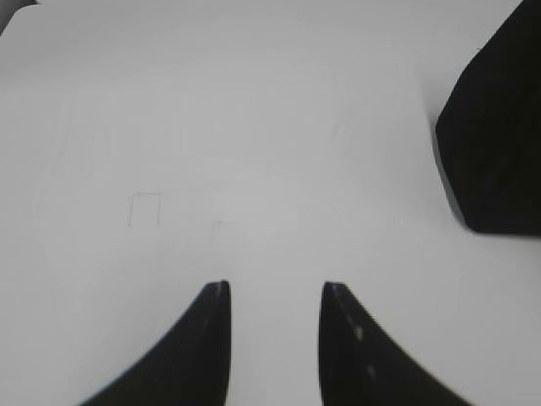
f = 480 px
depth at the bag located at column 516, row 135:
35.0 cm.
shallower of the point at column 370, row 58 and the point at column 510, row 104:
The point at column 510, row 104.
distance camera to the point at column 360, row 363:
8.2 cm.
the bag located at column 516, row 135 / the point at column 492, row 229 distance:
8.2 cm.
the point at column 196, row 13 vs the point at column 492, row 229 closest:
The point at column 492, row 229.
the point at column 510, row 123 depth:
35.3 cm.
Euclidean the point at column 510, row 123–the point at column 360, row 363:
32.6 cm.
